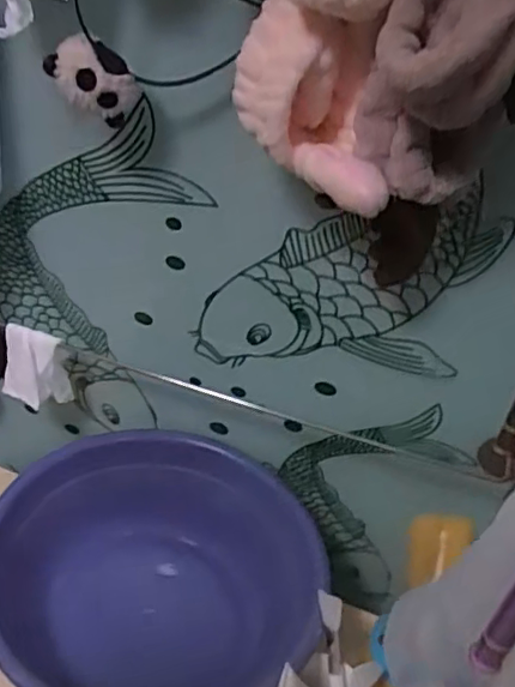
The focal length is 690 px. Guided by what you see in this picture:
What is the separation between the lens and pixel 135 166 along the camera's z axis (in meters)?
0.604

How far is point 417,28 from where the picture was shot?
0.405 m

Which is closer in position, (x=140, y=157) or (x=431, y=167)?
(x=431, y=167)

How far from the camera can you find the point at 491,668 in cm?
33.3

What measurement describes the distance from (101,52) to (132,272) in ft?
0.731

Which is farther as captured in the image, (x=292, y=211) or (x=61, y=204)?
(x=61, y=204)

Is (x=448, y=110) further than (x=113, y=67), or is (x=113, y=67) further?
(x=113, y=67)

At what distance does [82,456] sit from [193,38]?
421 millimetres

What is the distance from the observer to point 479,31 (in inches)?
14.96

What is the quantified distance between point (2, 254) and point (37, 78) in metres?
0.238

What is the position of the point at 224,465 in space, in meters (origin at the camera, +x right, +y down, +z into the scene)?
(-0.038, 0.135, 0.757)

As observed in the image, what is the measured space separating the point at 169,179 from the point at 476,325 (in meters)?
0.280

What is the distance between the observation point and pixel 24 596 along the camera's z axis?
69.2cm

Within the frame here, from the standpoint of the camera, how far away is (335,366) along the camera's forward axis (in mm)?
657

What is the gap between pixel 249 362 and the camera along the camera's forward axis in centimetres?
69.0

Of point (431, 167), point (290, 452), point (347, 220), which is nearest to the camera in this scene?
point (431, 167)

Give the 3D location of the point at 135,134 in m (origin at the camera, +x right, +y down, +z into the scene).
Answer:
(-0.104, -0.173, 0.584)

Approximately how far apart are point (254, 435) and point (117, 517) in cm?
17.8

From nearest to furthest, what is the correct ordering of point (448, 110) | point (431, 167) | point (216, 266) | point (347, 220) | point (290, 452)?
point (448, 110) → point (431, 167) → point (347, 220) → point (216, 266) → point (290, 452)

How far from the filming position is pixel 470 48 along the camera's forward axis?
0.380 meters

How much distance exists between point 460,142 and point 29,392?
48.6cm

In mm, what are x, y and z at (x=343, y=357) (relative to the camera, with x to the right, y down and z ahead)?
(75, 15, 650)

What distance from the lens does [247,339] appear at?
674 millimetres
